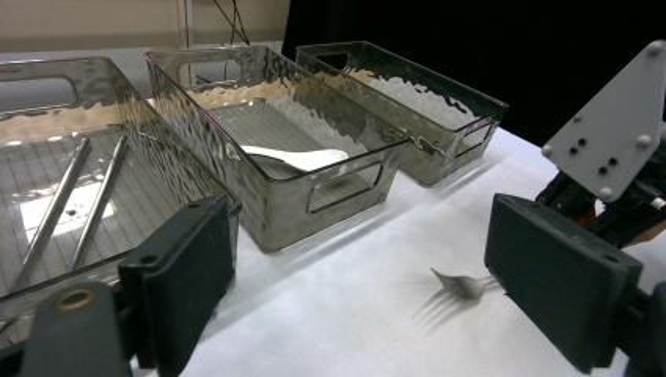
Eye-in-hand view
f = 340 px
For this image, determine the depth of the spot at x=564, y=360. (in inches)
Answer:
About 9.8 inches.
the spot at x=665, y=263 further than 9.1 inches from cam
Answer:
Yes.
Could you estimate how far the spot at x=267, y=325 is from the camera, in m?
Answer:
About 0.230 metres.
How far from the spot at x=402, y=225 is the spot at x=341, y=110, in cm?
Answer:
About 14.2 centimetres.
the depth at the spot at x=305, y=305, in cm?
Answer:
About 24.8 centimetres.
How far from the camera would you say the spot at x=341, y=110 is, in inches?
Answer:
About 14.9 inches.
